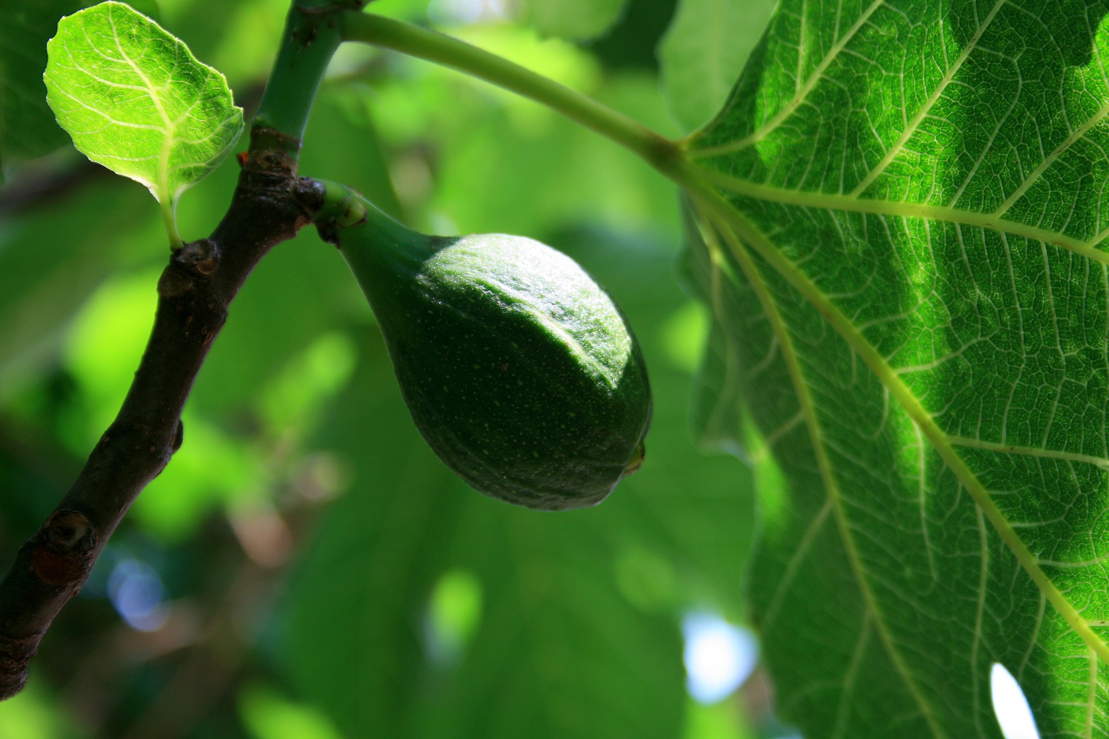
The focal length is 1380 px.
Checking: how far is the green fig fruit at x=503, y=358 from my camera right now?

Maybe 18.2 cm.

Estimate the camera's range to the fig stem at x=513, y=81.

The camera is 20.0 cm from the fig stem at x=513, y=81.

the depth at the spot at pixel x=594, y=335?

The spot at pixel x=594, y=335 sits about 18.7 cm away.

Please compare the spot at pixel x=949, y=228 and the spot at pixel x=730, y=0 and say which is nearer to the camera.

The spot at pixel x=949, y=228 is in front.

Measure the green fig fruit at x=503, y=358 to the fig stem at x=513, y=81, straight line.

Roughly 4.4 cm.

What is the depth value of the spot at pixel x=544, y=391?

I'd say 18.3 cm.

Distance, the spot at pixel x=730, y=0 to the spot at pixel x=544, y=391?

Best guess: 11.4 cm.

